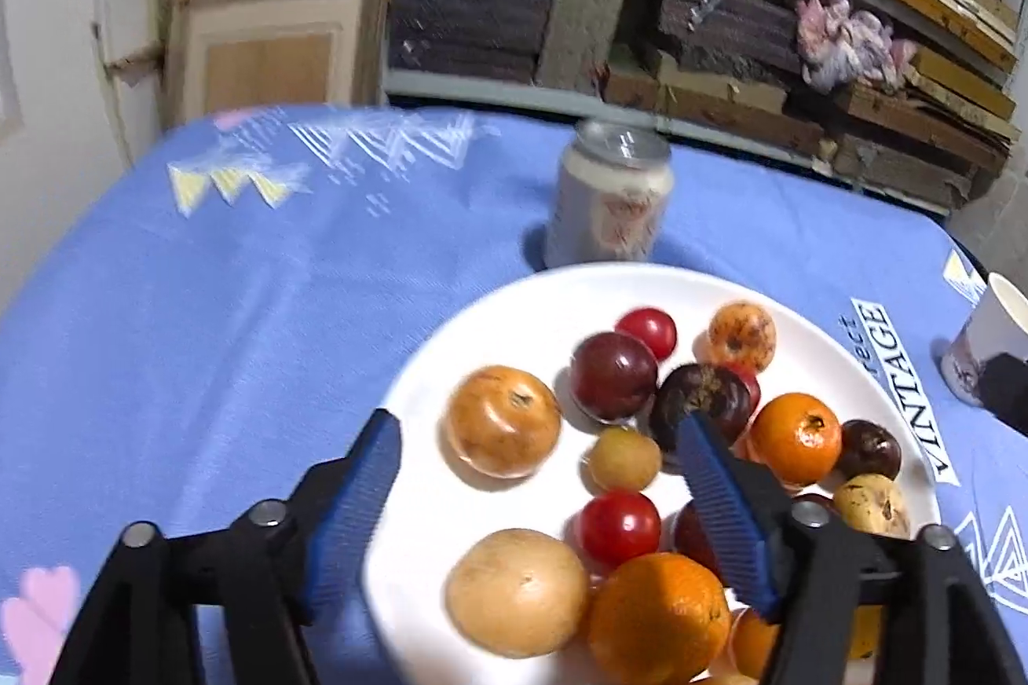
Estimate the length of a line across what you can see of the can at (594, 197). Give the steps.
Physical size: about 5.9 cm
Endpoints: (556, 190), (664, 210)
Size in pixels = sqrt((664 - 556)^2 + (210 - 190)^2) = 110 px
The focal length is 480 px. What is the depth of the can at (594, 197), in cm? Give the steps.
Distance from the camera = focal length * physical size / size in pixels = 480 * 5.9 / 110 = 25.7 cm
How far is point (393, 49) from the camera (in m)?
1.080
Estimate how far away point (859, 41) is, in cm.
87.6
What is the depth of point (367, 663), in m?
0.126
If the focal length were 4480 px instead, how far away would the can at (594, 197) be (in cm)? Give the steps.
Distance from the camera = focal length * physical size / size in pixels = 4480 * 5.9 / 110 = 240.3 cm
